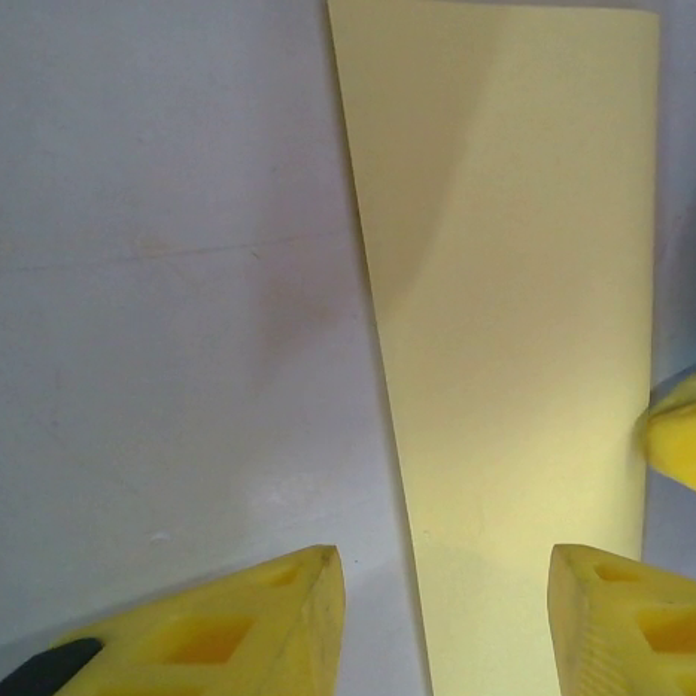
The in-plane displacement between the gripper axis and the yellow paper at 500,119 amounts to 0.012 m right and 0.064 m up.
